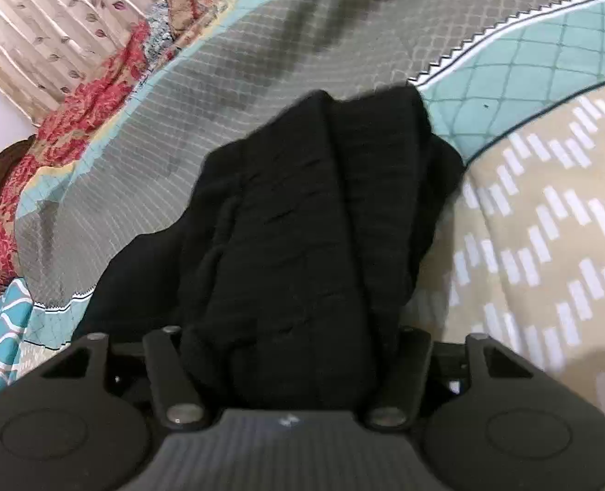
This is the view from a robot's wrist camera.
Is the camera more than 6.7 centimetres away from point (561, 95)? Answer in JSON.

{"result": true}

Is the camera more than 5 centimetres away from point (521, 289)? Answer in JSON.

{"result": true}

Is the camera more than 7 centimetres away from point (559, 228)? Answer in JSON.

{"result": true}

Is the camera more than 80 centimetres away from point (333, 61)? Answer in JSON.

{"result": false}

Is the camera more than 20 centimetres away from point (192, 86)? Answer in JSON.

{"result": true}

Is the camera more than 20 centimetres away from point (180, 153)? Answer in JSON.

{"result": true}

